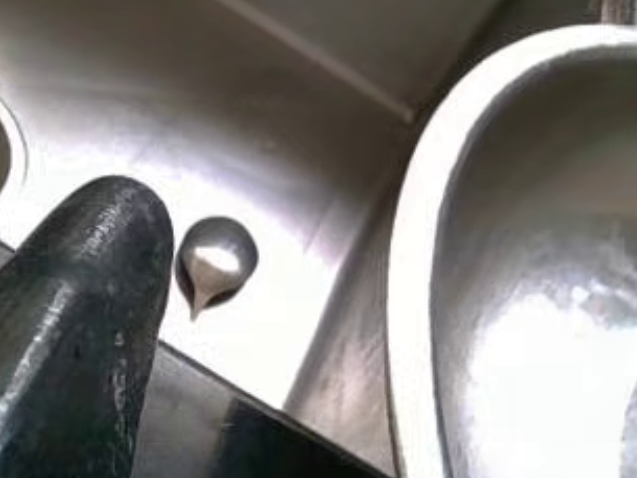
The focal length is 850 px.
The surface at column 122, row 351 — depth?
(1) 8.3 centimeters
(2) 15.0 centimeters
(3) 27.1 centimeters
1
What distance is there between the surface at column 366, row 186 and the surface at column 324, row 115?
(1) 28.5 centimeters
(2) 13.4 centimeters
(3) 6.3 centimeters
3
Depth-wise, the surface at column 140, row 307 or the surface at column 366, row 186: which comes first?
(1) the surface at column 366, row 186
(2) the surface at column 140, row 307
2
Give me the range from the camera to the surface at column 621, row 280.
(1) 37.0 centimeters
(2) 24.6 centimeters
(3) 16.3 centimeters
3
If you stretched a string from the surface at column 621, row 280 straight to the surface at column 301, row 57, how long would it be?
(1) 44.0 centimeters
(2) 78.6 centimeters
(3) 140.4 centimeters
1
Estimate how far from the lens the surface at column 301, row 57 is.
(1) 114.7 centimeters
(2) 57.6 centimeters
2
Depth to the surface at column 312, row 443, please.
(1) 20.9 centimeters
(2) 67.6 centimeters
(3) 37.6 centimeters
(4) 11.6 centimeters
4
